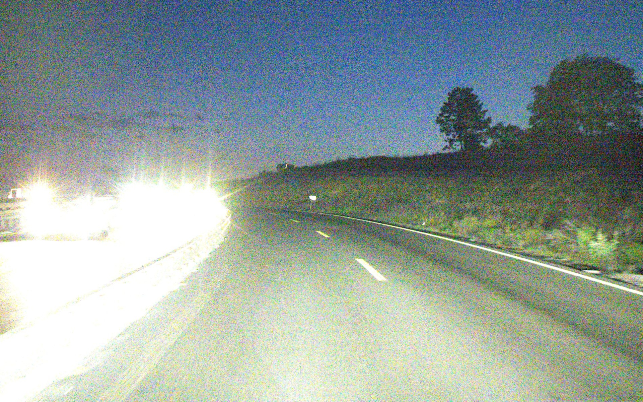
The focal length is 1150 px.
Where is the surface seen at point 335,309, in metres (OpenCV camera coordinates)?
(0.21, 1.47, 15.01)

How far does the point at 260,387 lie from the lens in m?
9.01

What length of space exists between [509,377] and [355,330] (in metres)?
3.30

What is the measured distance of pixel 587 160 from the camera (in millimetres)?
63446

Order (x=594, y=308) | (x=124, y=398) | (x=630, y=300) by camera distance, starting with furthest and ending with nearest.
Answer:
(x=630, y=300) > (x=594, y=308) > (x=124, y=398)

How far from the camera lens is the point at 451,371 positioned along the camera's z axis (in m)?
10.00

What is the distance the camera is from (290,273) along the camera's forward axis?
844 inches

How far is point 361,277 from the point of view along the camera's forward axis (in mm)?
20797

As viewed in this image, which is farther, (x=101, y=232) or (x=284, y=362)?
(x=101, y=232)

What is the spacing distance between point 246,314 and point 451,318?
2547 mm

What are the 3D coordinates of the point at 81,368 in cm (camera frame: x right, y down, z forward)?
(-195, 139, 939)

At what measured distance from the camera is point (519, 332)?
12939mm

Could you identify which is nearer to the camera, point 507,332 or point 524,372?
point 524,372

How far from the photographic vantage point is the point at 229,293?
676 inches

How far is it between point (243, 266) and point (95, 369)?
44.5 feet

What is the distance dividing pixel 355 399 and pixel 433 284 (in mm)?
11093

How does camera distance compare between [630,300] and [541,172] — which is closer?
[630,300]

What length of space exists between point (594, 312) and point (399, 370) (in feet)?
20.2

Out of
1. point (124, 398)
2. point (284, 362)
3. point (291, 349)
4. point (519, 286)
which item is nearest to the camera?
point (124, 398)

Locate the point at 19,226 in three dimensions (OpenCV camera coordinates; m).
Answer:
(-10.51, 1.04, 40.17)

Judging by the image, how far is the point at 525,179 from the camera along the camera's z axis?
228 ft

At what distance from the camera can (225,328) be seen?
1294 cm

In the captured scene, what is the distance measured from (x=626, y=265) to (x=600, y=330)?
13460 millimetres
